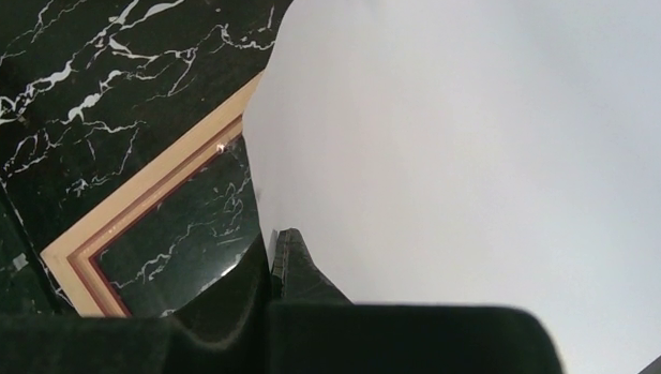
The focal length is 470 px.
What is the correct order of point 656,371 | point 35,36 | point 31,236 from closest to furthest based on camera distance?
point 656,371, point 31,236, point 35,36

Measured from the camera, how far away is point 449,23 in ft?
1.07

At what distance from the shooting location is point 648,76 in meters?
0.32

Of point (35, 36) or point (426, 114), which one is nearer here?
point (426, 114)

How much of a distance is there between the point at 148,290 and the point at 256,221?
0.297 feet

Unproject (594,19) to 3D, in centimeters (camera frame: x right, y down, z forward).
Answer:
(17.9, -11.4, 32.4)

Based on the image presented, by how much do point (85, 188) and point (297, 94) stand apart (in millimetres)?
170

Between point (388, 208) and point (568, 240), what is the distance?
11.6cm

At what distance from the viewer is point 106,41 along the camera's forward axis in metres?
0.34

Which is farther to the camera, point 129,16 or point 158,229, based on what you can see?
point 129,16

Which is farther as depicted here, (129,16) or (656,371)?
(129,16)

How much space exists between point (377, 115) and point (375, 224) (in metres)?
0.07

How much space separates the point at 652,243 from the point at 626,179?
43 mm

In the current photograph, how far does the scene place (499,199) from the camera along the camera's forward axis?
1.020 ft

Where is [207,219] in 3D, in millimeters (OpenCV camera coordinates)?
(-87, 23, 323)

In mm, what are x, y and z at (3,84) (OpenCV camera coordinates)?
(-255, -80, 344)

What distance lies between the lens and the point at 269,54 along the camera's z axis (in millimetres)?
338

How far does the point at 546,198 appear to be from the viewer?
0.31m

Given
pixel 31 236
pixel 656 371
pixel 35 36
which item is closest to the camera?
pixel 656 371

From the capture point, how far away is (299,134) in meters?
0.32

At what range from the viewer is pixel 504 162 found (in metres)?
0.31

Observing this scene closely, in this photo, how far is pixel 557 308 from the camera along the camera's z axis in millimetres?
301

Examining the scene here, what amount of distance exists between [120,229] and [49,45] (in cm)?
15.9
